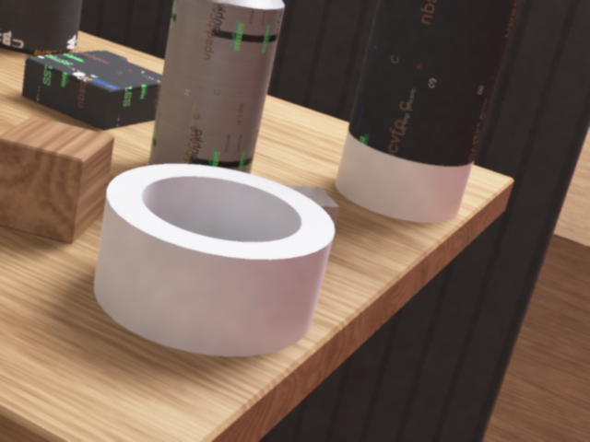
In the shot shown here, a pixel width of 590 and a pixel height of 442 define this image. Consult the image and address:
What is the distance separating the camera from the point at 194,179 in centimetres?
46.8

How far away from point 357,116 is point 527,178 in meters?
0.46

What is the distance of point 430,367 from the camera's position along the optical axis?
113.0cm

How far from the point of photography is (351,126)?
62.3cm

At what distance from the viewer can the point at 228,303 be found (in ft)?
1.30

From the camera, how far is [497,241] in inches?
41.45

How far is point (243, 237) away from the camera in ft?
1.58

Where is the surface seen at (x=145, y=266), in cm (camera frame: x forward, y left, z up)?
(39.8, 6.4, -1.9)

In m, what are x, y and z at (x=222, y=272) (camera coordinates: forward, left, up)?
(0.391, 0.030, -0.021)

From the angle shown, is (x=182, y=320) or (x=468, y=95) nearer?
(x=182, y=320)

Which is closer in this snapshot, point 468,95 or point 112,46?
point 468,95

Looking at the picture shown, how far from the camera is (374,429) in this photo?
1189mm

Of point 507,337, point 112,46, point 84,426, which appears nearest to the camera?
point 84,426

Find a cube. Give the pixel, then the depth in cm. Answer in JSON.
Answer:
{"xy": [53, 178], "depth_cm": 46.5}

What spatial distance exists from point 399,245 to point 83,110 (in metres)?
0.25

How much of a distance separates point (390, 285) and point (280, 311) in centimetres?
12.0

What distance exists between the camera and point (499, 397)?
226.7 cm

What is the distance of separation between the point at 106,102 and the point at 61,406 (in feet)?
1.08
